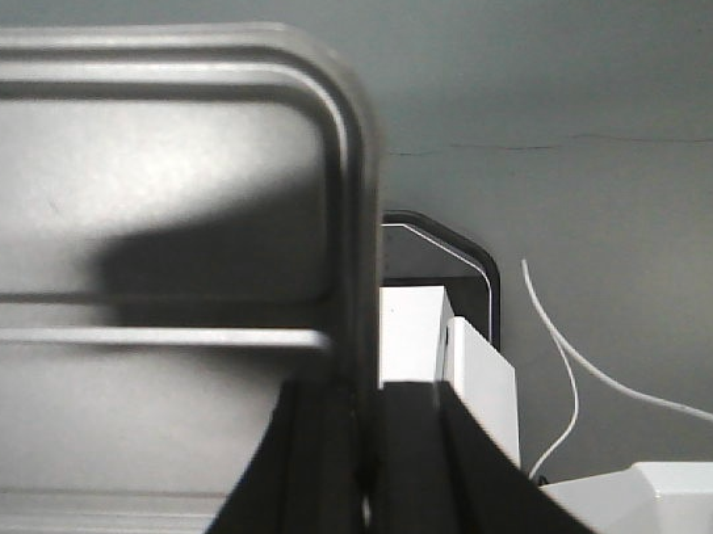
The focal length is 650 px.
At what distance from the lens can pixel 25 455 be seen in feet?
0.522

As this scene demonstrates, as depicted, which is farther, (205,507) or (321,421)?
(205,507)

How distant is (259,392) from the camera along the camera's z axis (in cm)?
14.1

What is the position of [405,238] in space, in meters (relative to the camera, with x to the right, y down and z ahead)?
(0.069, -0.041, 0.926)

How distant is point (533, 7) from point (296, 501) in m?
1.020

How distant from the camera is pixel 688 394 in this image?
1.064 m

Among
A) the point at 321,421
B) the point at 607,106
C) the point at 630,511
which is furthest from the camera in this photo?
the point at 607,106

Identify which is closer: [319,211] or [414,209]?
[319,211]

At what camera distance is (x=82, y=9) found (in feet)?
3.557

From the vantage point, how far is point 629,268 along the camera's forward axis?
1042 millimetres

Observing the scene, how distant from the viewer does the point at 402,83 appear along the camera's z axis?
40.35 inches

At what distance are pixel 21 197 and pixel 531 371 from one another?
1.025 m

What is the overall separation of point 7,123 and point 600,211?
1016 mm

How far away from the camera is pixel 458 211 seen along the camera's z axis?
1053 millimetres

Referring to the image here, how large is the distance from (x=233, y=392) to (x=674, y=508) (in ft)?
0.895

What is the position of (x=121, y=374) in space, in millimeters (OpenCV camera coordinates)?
(-52, 24, 145)

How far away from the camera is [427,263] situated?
3.066ft

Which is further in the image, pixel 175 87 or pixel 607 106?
pixel 607 106

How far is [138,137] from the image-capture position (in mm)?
123

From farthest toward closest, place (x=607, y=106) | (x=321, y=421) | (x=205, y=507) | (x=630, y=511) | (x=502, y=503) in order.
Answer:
(x=607, y=106), (x=630, y=511), (x=205, y=507), (x=321, y=421), (x=502, y=503)

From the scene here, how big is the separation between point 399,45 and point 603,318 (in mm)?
545

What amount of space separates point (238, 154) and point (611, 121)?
99.5cm

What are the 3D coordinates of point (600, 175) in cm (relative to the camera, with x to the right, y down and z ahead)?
(38.5, -14.5, 102.4)
